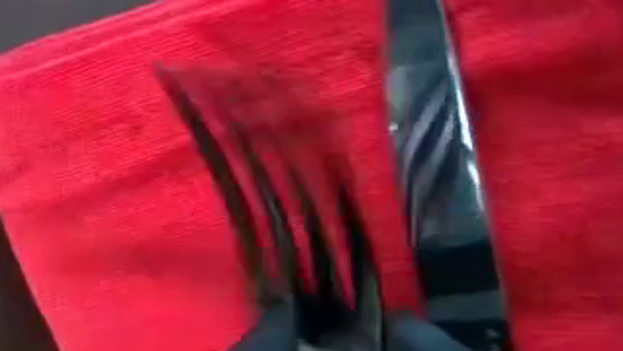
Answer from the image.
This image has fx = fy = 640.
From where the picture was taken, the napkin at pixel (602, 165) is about 3.3 inches away.
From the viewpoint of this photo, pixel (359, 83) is 3.6 inches away.
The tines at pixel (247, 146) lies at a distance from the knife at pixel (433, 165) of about 1.1 inches.
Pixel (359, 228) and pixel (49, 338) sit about 3.3 inches from each other.
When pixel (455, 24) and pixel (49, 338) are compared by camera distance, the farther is pixel (49, 338).
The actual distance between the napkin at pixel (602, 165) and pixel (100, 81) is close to 3.0 inches.
